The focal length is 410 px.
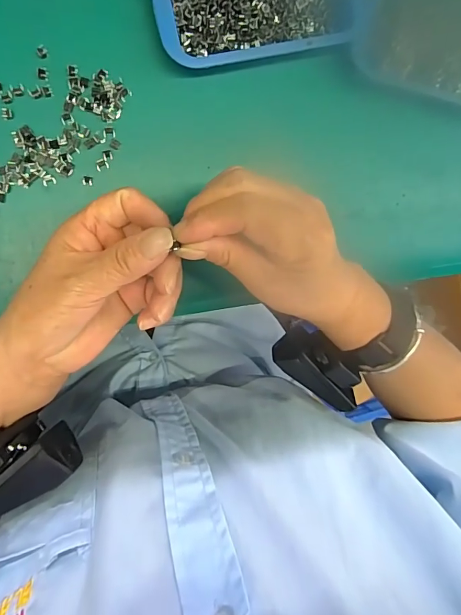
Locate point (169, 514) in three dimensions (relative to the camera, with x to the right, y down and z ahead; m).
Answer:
(-0.032, 0.102, 0.221)

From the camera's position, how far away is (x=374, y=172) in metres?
0.33

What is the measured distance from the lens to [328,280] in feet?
0.77

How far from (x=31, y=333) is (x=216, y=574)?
14.6cm

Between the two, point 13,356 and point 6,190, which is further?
point 6,190

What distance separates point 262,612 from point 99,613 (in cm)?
6.8

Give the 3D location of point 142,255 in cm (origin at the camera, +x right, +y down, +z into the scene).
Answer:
(-4.7, -2.9, 20.9)

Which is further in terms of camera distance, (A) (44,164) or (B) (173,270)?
(A) (44,164)

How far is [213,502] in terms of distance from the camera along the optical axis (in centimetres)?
22.8

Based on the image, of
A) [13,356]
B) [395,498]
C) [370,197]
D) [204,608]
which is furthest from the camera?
[370,197]

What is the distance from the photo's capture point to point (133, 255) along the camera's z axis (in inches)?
8.19

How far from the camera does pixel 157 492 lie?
23.1cm

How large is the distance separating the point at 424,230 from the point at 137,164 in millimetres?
247

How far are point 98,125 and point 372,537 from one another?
0.988ft

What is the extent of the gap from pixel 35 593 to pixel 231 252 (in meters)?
0.19

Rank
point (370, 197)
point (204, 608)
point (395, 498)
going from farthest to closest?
point (370, 197) → point (395, 498) → point (204, 608)

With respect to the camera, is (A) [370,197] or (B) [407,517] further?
(A) [370,197]

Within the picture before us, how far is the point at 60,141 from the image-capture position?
26.8cm

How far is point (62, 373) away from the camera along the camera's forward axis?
247 millimetres

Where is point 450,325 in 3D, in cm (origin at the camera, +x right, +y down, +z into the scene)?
(54.9, 3.4, 108.7)

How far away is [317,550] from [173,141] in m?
0.27

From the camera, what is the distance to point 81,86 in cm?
26.6

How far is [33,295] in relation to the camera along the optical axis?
0.21 metres
